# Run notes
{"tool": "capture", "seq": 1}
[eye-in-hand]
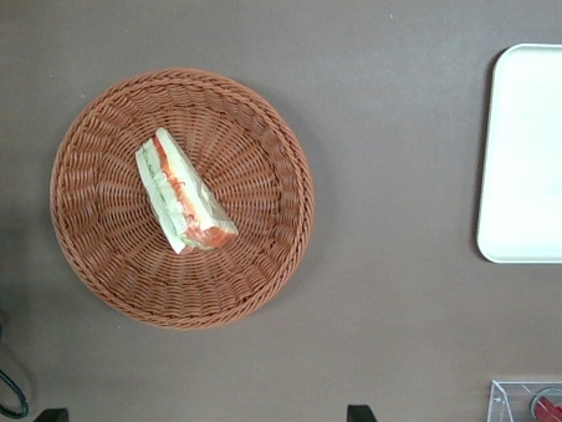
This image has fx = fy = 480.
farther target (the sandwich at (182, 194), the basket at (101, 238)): The basket.
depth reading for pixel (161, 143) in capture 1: 54.3 cm.
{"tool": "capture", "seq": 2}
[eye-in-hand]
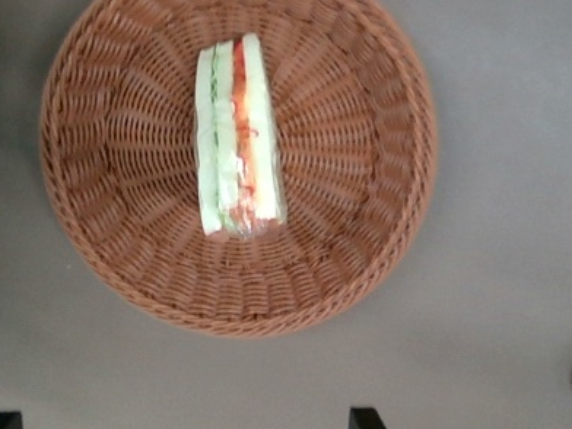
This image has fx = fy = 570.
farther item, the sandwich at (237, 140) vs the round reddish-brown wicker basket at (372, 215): The round reddish-brown wicker basket.
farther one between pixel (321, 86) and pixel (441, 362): Pixel (441, 362).
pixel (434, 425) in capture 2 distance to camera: 54.2 cm.
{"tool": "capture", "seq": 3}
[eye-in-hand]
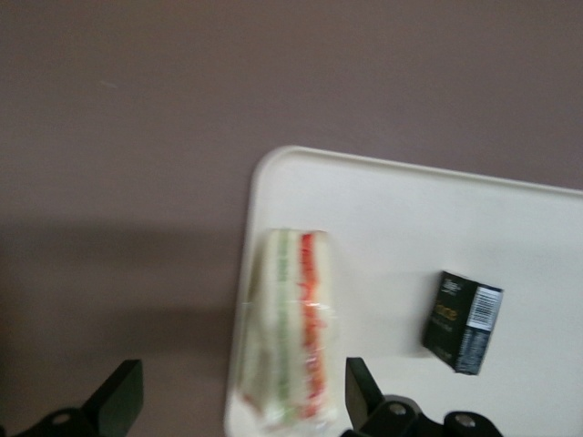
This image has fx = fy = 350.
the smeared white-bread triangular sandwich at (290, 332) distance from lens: 23.7 cm.
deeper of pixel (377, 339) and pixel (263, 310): Pixel (377, 339).
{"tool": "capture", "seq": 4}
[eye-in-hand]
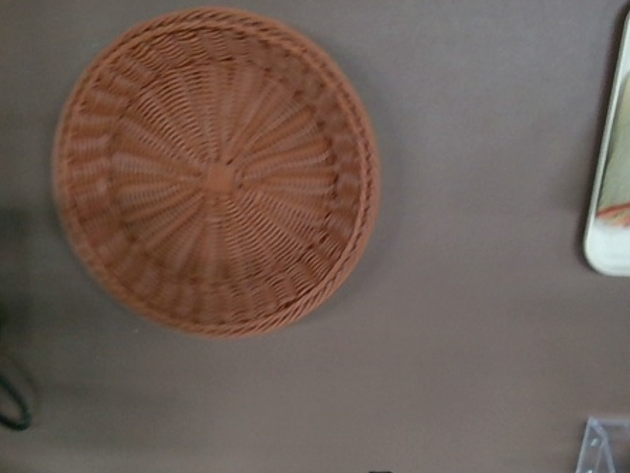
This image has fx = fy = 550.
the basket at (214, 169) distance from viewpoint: 53.2 cm.
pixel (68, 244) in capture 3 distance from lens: 28.0 cm.
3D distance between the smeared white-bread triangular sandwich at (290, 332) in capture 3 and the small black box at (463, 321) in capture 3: 14.4 cm.
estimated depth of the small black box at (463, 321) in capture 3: 28.0 cm.
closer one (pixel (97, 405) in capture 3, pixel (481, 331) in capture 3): Pixel (97, 405) in capture 3.
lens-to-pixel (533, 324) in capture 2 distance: 50.8 cm.
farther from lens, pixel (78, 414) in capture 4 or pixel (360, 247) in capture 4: Pixel (78, 414) in capture 4.
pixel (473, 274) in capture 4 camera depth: 57.1 cm.
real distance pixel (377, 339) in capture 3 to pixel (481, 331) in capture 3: 8.6 cm.
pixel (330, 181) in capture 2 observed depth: 46.3 cm.
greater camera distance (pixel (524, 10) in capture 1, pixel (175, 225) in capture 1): Pixel (524, 10) in capture 1.
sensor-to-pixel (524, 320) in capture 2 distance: 50.7 cm.
